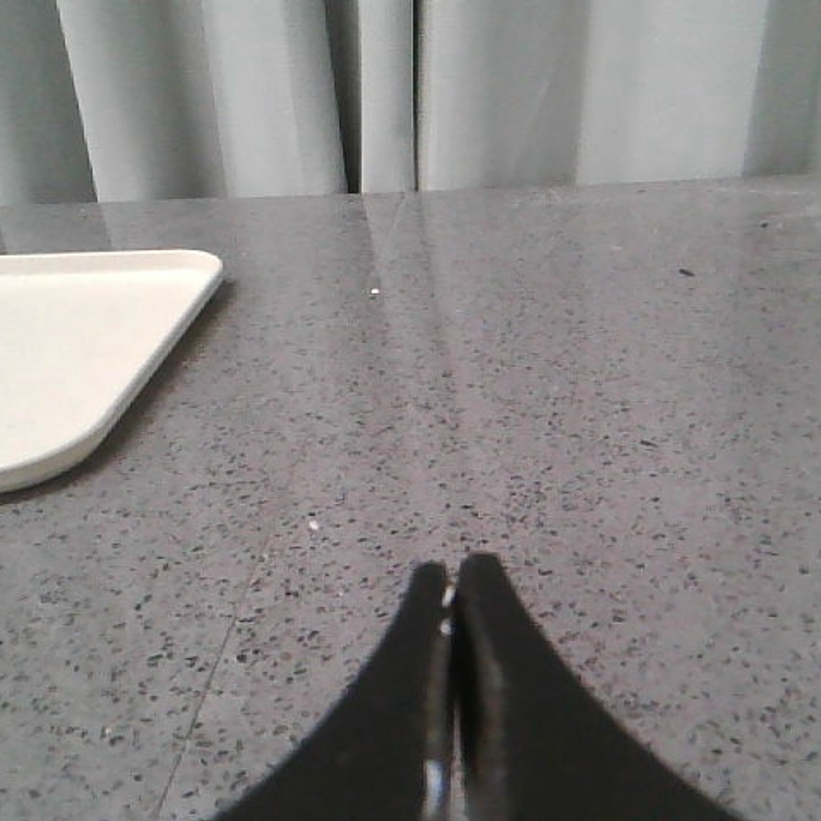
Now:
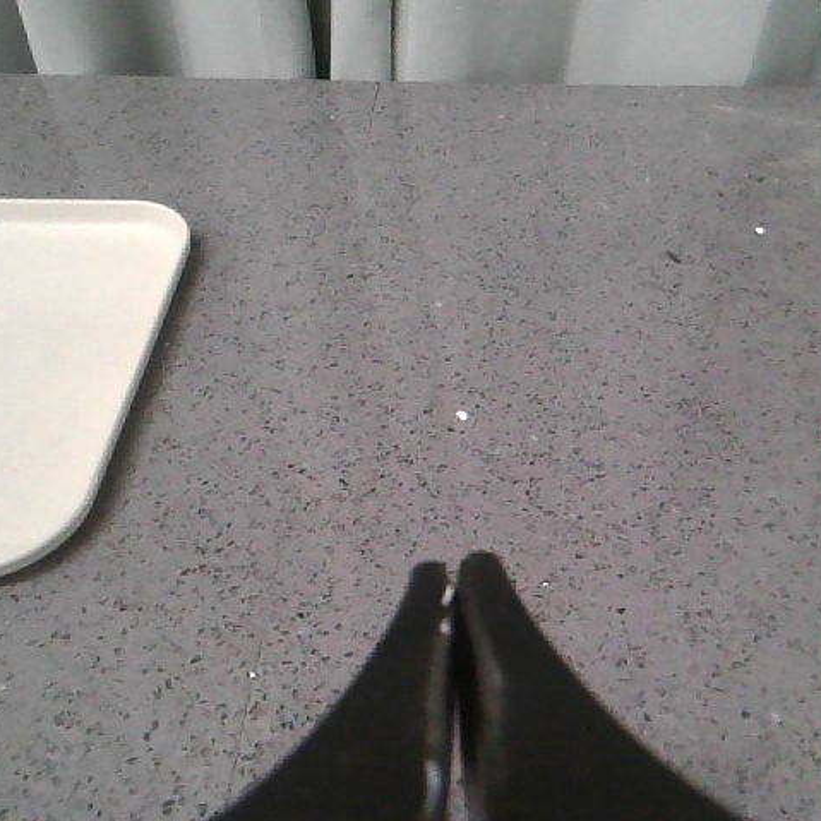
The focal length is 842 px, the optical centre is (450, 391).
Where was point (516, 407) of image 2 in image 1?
[536, 368]
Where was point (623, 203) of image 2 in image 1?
[633, 244]
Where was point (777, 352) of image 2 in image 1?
[798, 323]
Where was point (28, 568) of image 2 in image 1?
[33, 490]
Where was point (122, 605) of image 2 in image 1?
[125, 513]
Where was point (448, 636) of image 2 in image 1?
on the gripper
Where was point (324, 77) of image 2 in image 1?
[355, 192]
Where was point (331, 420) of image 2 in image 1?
[350, 384]
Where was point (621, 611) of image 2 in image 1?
[655, 499]
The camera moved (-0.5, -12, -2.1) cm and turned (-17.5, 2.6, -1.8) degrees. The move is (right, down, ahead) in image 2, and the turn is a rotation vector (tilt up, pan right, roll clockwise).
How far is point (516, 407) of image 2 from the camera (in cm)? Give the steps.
Match in image 1: (536, 368)
Lens distortion: small
Without the rotation = (536, 368) rotated by (17.5, -2.6, 1.8) degrees = (506, 103)
Parallax in y = 103 − 407 = -304 px
Pixels from centre = 103 − 391 = -288 px
Depth = (focal length × move down − pixels from centre × move ahead) / parallax = (842 × (-12) − (-288) × (-2.1)) / (-304) = (-10104 − 604.8) / (-304) = -10708.8 / (-304) = 35.2 cm
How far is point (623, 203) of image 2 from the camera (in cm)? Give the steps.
Match in image 1: (633, 244)
Lens distortion: small
Without the rotation = (633, 244) rotated by (17.5, -2.6, 1.8) degrees = (620, -36)
Parallax in y = -36 − 203 = -239 px
Pixels from centre = -36 − 391 = -427 px
Depth = (focal length × move down − pixels from centre × move ahead) / parallax = (842 × (-12) − (-427) × (-2.1)) / (-239) = (-10104 − 896.7) / (-239) = -11000.7 / (-239) = 46.0 cm
